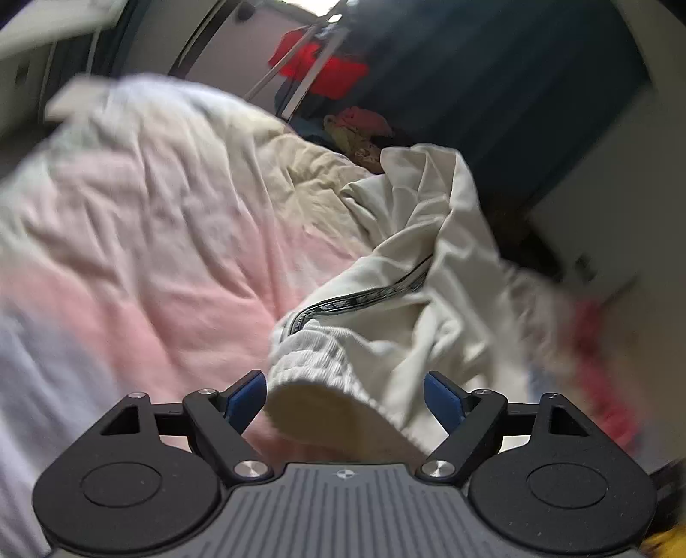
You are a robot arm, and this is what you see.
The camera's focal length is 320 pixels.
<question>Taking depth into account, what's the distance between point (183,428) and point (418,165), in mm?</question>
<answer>roughly 599 millimeters</answer>
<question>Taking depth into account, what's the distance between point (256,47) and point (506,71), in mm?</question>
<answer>roughly 1320 millimeters</answer>
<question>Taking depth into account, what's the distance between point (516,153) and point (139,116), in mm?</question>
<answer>roughly 2039 millimeters</answer>
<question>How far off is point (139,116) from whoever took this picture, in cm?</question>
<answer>The depth is 30.9 centimeters.</answer>
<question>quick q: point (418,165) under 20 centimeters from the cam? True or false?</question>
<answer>False</answer>
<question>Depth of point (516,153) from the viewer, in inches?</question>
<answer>I'd say 66.1 inches.</answer>
